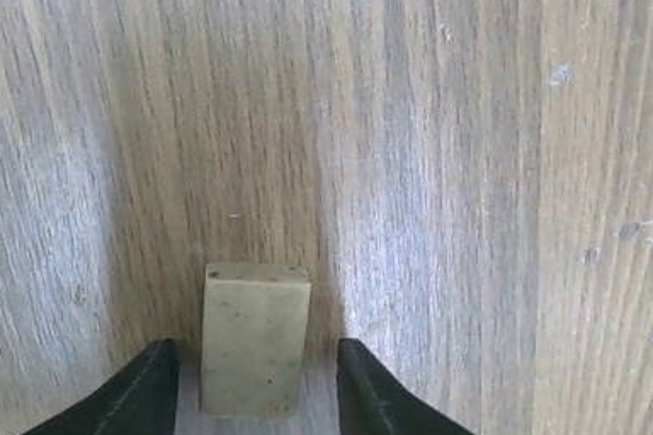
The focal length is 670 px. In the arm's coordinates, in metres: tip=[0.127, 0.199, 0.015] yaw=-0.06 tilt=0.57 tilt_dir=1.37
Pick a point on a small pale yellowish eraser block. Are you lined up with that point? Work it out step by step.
Small pale yellowish eraser block: at (255, 340)
Spot straight below the gripper: (254, 355)
Offset right in the image ≈ 0.000 m
Offset up in the image ≈ 0.007 m
Image right, in the arm's axes = (cos(yaw), sin(yaw)) = (cos(-0.06), sin(-0.06)) = (0.998, -0.060)
Image up, in the arm's axes = (-sin(yaw), cos(yaw)) = (0.060, 0.998)
Move = offset right × image right + offset up × image up = 0.000 × (0.998, -0.060) + 0.007 × (0.060, 0.998) = (0.000, 0.007) m
New position = tip + move = (0.127, 0.199) + (0.000, 0.007) = (0.127, 0.206) m
Length of the move = √(0.000² + 0.007²) = 0.007 m
Lined up (within 0.02 m)? 0.007 < 0.02, so yes
